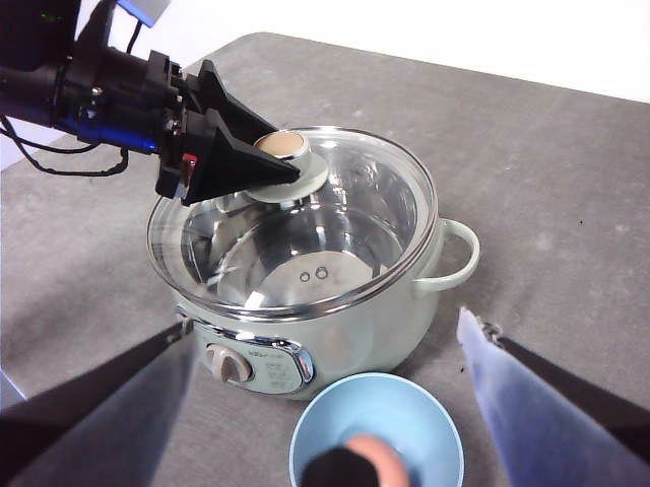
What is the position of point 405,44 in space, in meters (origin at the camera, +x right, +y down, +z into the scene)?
(0.133, -0.365, 0.845)

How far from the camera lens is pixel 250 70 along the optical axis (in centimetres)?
90.9

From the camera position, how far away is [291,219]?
488 mm

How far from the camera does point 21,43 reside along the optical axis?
256mm

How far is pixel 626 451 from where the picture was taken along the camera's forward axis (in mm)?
72

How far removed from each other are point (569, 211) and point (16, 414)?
1.854 ft

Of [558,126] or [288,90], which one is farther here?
[288,90]

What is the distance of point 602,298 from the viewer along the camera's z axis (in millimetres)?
447

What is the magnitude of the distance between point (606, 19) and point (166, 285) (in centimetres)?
66.9

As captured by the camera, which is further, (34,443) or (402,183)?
(402,183)

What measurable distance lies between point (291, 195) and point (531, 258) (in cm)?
28.8

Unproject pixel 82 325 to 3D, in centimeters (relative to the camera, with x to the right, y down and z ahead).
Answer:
(-27.6, 9.2, 50.8)

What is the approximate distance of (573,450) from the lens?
85 millimetres

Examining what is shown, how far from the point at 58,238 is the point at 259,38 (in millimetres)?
639

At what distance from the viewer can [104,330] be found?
498mm

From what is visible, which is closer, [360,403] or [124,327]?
[360,403]

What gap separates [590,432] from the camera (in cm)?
8.1

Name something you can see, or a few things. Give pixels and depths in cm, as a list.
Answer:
- egg (378, 454): 33.3 cm
- steamer (387, 325): 34.3 cm
- bowl (325, 425): 36.1 cm
